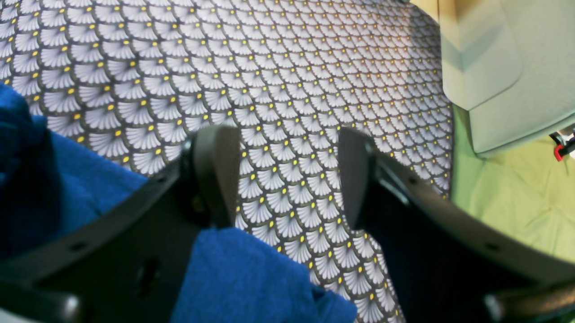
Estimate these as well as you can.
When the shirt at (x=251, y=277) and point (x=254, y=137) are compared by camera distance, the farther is point (x=254, y=137).
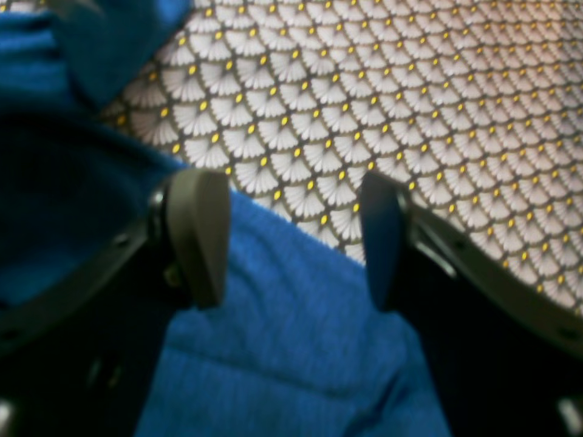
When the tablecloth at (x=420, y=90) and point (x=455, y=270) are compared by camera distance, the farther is the tablecloth at (x=420, y=90).
